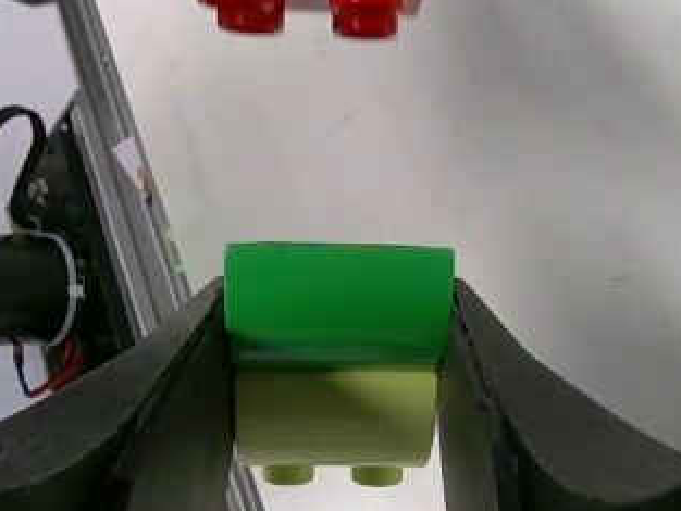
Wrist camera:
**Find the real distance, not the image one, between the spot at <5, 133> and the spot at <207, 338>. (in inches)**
21.8

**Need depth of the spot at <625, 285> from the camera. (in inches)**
10.4

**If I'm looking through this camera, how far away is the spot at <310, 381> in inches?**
5.1

